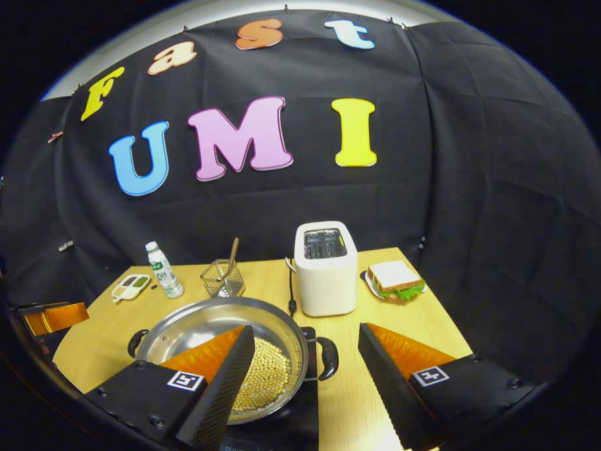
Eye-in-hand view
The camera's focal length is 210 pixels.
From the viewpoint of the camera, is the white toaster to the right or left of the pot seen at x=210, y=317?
right
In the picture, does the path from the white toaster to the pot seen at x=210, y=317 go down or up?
down
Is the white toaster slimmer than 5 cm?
no
